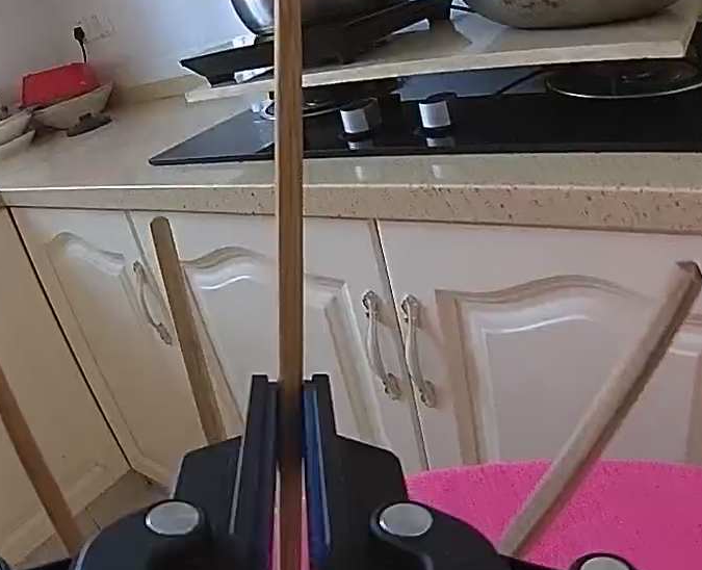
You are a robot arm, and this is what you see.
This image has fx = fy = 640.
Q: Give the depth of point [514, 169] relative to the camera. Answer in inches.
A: around 20.6 inches
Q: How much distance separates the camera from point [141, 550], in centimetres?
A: around 7.2 centimetres
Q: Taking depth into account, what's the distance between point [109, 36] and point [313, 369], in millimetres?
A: around 1205 millimetres
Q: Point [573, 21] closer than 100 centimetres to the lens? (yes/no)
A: yes
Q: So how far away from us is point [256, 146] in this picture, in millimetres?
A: around 772 millimetres
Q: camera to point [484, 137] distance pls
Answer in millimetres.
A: around 588 millimetres
